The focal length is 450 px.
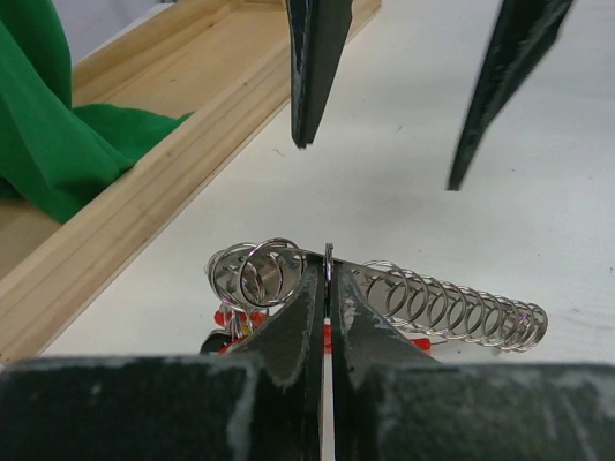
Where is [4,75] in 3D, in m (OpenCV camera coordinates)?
(-0.171, -0.087, 0.259)

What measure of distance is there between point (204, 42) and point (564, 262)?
51.5cm

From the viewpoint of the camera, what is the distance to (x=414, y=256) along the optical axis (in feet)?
0.98

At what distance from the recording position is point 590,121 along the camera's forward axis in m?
0.36

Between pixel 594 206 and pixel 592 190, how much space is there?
17 mm

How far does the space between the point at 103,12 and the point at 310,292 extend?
2.493 ft

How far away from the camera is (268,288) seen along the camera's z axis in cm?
14.7

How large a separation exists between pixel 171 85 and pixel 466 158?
457 mm

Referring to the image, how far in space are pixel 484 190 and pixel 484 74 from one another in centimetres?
21.0

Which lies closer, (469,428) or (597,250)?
(469,428)

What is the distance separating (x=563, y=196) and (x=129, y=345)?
1.019 ft

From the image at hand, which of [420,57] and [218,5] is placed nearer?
[420,57]

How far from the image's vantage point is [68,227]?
0.30 metres

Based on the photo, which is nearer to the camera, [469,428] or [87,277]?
[469,428]

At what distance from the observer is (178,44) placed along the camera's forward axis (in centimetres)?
59.1

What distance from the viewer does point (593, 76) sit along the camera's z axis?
0.40m

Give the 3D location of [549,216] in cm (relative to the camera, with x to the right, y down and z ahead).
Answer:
(16.7, -1.0, 29.9)

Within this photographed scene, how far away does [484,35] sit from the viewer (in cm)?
48.9

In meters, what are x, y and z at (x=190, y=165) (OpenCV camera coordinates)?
(-0.094, -0.053, 0.371)

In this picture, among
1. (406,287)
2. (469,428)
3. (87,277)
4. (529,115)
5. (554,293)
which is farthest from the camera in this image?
(529,115)

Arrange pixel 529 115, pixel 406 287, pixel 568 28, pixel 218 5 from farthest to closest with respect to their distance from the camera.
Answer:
pixel 218 5
pixel 568 28
pixel 529 115
pixel 406 287

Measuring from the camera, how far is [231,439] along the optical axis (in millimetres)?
31

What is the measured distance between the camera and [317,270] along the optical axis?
0.13 meters
